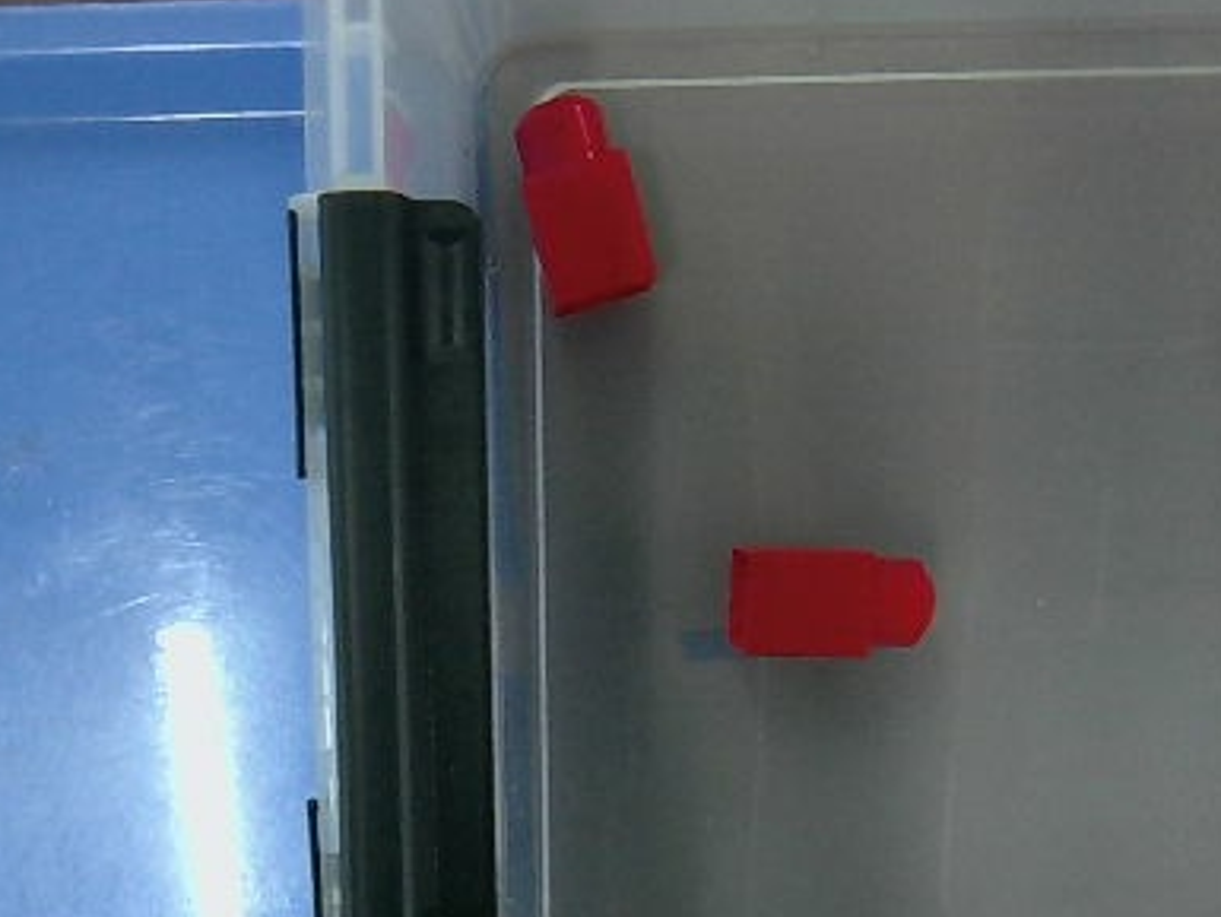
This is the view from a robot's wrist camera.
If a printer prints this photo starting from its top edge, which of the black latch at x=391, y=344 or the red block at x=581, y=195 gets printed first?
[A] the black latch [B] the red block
B

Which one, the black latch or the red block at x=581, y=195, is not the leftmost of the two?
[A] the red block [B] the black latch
A

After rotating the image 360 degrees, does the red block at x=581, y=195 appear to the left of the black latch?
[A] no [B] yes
A

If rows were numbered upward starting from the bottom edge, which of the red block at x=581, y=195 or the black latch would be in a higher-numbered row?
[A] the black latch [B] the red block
B

